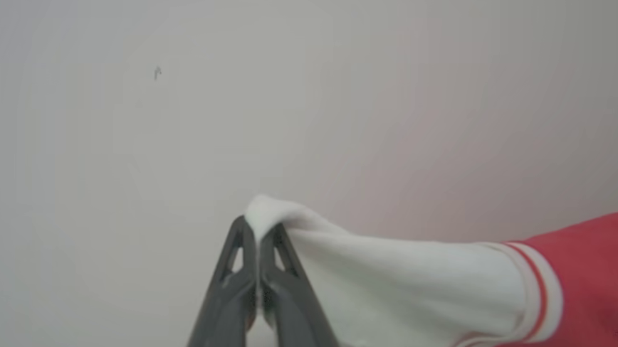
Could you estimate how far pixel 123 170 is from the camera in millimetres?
305

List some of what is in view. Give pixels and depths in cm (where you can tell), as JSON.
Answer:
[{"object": "garment", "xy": [602, 311]}, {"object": "plain pale wall", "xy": [90, 70], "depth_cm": 27.7}]

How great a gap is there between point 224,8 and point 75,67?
0.139 metres

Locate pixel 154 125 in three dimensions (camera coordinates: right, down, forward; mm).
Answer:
(-137, -43, 295)

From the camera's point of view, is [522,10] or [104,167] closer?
[522,10]

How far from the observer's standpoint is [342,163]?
0.297 meters

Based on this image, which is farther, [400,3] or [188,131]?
[188,131]

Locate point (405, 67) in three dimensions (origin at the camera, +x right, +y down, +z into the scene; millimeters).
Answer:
(66, -74, 254)

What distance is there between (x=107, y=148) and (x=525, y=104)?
13.61 inches

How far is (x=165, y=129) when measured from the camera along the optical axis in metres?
0.296

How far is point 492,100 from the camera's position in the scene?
0.274 m

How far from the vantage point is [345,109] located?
0.266 meters

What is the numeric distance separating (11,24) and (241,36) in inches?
7.75

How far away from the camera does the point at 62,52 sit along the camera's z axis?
27.0 cm

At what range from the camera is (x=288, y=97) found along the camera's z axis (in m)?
0.268

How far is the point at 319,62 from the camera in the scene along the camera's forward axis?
25.7cm

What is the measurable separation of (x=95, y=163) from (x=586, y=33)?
400 mm
